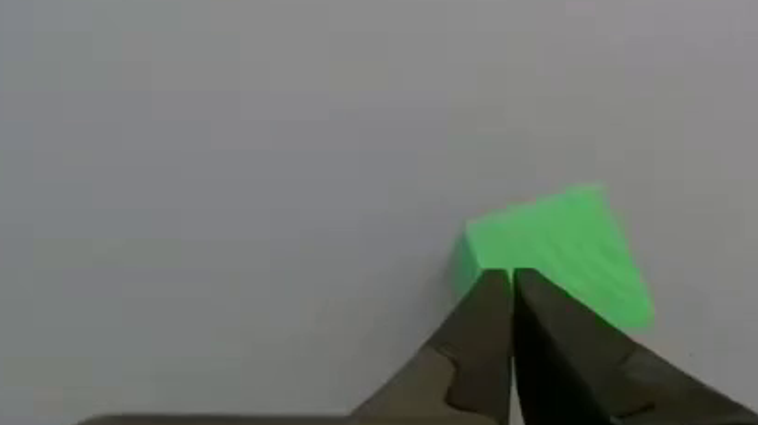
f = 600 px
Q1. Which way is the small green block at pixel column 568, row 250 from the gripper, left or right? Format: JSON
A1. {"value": "right"}

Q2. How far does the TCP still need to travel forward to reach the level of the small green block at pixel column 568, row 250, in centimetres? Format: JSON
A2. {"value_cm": 2.4}

